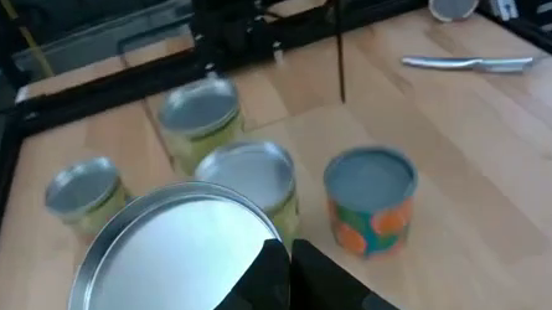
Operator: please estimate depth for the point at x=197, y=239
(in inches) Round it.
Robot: approximately 5 in
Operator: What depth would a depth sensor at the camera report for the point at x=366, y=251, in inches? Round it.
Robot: approximately 12 in
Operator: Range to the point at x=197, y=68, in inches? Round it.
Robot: approximately 25 in
